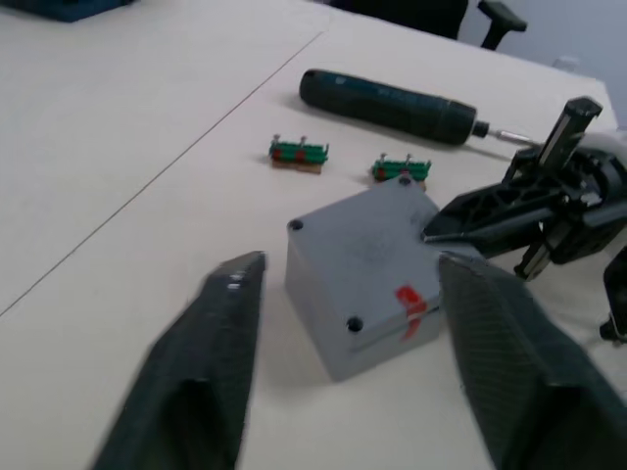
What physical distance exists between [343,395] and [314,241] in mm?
83

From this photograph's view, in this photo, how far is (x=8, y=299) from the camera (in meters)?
0.222

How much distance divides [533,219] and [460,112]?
20.1cm

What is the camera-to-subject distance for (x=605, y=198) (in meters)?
0.192

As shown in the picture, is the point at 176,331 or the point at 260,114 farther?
the point at 260,114

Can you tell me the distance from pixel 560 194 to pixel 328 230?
0.120m

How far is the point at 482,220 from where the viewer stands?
19.2 centimetres

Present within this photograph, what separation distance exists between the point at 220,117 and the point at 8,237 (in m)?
0.200

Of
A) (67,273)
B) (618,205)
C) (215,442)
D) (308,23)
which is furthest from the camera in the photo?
(308,23)

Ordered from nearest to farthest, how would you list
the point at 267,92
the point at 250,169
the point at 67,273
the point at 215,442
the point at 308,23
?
the point at 215,442, the point at 67,273, the point at 250,169, the point at 267,92, the point at 308,23

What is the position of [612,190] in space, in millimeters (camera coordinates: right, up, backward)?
(152, 22, -192)

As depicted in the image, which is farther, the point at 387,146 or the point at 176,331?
the point at 387,146

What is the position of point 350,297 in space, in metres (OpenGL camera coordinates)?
(0.017, -0.030, -0.180)

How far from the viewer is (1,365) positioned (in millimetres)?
196

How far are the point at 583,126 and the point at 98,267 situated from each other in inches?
11.25

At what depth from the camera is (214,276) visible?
7.8 cm

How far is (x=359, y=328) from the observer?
0.172m

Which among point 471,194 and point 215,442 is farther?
point 471,194

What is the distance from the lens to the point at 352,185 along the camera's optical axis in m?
0.323

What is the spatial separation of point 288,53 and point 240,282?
1.576 ft

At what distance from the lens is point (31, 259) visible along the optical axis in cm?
24.1

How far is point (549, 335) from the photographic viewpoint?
61 mm

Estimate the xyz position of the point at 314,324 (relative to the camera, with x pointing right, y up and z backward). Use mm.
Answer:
(1, -50, -209)
